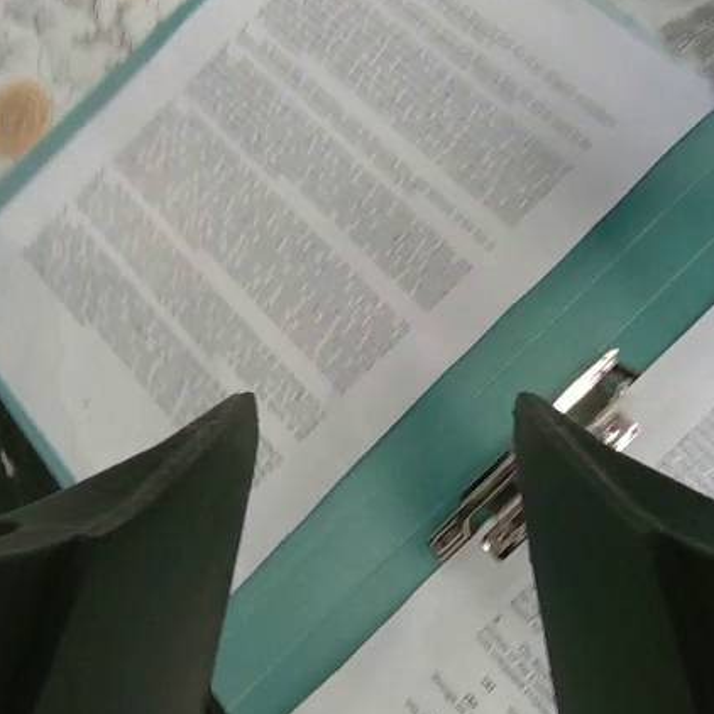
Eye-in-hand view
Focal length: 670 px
[request] If the wrist turned the camera away from the metal clip, would it be turning left or right?
[reply] Left
[request] After a vertical flip (top swapped with bottom), which half of the image would the metal clip be in, left or right?
[reply] Right
